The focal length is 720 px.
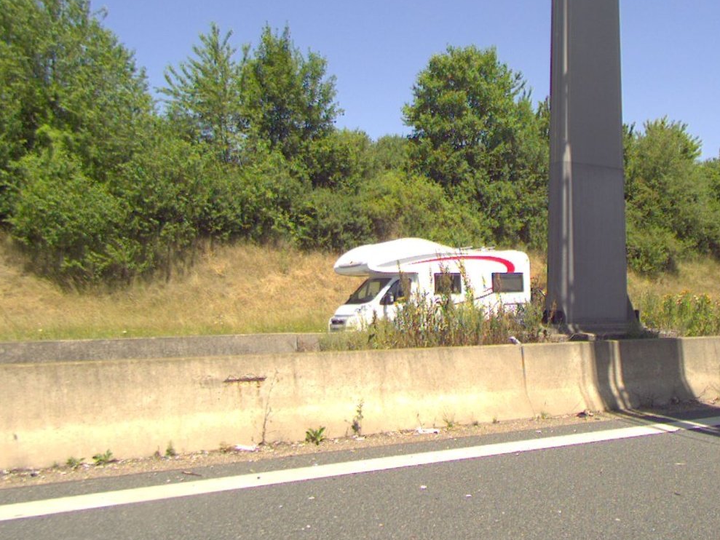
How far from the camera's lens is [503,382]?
760 centimetres

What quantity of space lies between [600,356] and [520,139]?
3909cm

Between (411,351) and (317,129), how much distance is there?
108 ft

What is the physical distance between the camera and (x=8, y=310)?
2562 centimetres

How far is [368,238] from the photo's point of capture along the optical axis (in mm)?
38080

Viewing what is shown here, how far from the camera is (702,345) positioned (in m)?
9.11

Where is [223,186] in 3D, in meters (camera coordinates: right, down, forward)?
(-6.49, -3.84, 34.86)

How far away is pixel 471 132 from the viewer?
43989mm

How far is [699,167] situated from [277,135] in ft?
114

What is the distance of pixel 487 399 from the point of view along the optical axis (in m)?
7.33

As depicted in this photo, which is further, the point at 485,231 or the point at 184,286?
the point at 485,231

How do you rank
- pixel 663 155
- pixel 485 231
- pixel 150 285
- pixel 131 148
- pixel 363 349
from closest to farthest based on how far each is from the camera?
pixel 363 349
pixel 150 285
pixel 131 148
pixel 485 231
pixel 663 155

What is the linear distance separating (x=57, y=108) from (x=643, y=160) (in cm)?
3638

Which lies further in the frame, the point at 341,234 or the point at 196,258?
the point at 341,234

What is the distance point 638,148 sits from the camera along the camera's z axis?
49045 millimetres

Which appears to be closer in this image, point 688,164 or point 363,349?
point 363,349

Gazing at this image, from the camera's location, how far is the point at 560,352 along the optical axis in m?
7.99

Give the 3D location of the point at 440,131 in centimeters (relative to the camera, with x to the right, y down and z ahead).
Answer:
(504, -833, 4470)

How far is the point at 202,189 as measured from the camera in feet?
107

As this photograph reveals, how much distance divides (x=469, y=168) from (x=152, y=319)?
23.2 m

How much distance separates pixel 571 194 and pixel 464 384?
315 centimetres

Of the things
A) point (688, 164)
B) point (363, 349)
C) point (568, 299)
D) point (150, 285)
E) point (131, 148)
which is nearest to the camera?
point (363, 349)

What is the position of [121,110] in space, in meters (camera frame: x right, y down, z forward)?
(-10.34, -6.66, 31.91)
